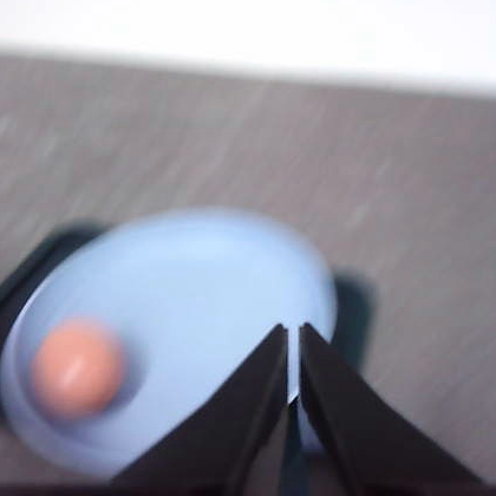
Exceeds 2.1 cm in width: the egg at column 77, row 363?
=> yes
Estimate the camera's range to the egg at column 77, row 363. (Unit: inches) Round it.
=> 12 in
